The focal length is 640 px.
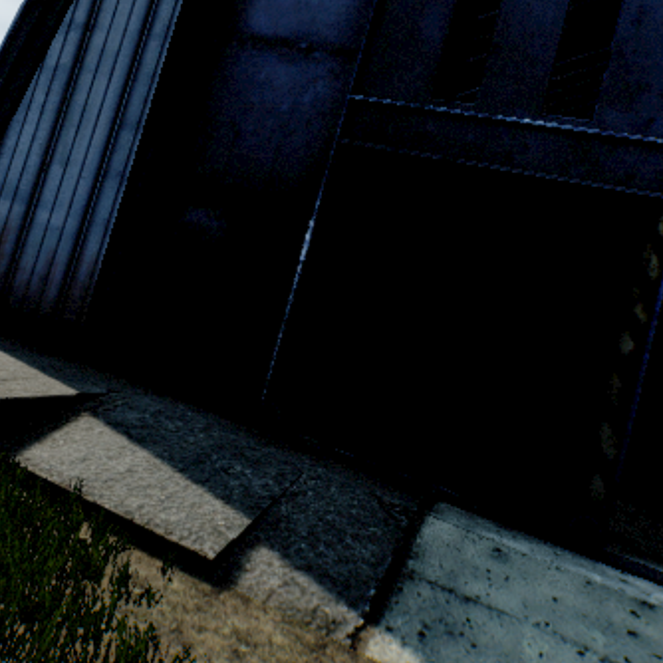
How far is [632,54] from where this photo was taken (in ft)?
26.7

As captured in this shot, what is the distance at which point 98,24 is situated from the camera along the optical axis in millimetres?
10885

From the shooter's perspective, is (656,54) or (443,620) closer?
(443,620)

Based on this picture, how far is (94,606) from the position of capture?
4663 millimetres

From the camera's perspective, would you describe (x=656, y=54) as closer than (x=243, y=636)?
No

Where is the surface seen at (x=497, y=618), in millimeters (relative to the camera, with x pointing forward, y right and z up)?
(6319, 1478, -2543)

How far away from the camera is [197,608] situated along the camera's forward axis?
545cm

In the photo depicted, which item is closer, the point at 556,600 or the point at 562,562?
the point at 556,600

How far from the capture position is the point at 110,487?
6676mm

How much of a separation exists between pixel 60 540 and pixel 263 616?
1.79 meters

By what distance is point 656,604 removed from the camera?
699 cm

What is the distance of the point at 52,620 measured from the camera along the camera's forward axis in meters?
4.12

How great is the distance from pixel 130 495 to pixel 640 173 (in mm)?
7122

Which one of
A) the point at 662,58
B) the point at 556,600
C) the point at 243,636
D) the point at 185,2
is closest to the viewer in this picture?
the point at 243,636

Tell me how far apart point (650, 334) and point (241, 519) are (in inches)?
206

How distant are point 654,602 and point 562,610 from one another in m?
1.13

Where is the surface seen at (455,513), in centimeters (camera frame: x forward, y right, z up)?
(810, 145, -209)

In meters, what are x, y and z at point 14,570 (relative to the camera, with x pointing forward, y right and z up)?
(4.67, -2.28, -1.66)

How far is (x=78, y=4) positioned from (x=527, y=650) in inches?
476

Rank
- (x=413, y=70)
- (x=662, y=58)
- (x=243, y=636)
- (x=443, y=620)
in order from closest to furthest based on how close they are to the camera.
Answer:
(x=243, y=636) → (x=443, y=620) → (x=662, y=58) → (x=413, y=70)

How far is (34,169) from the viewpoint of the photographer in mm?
11123

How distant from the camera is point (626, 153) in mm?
8112

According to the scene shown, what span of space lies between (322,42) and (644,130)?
5.12 meters
